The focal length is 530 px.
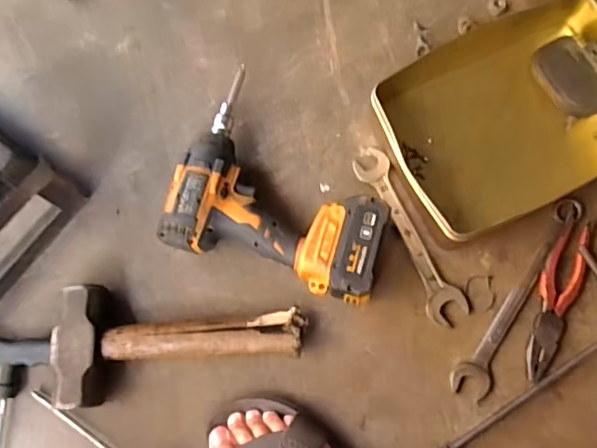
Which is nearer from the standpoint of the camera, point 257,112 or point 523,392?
point 523,392

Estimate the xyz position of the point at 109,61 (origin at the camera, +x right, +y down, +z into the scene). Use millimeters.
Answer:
(-240, -209, 700)

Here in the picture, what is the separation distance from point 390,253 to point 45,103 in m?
0.467

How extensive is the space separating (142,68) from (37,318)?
330mm

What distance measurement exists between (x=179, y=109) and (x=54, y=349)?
1.024ft

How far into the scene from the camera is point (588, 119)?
0.637 meters

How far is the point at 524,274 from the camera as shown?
23.15 inches

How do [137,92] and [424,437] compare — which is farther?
[137,92]

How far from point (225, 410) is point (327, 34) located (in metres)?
0.476

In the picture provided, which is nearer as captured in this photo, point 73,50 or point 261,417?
point 261,417

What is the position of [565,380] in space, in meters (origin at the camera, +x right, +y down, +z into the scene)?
(0.295, 0.173, 0.560)

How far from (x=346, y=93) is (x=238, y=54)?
0.489 feet

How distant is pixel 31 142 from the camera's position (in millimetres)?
671

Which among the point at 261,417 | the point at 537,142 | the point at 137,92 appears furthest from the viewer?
the point at 137,92

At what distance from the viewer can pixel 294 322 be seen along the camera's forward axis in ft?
1.871

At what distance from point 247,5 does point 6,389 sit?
0.539 meters

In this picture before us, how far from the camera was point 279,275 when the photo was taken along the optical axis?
0.607 m

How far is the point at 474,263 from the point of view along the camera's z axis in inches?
23.73

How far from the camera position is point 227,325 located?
22.48 inches

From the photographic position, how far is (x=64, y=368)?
552mm

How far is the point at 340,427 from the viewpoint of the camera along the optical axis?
0.562 metres

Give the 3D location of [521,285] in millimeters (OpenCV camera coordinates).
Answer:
(255, 70, 585)

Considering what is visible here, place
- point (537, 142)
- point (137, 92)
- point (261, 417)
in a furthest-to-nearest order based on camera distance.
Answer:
point (137, 92) → point (537, 142) → point (261, 417)
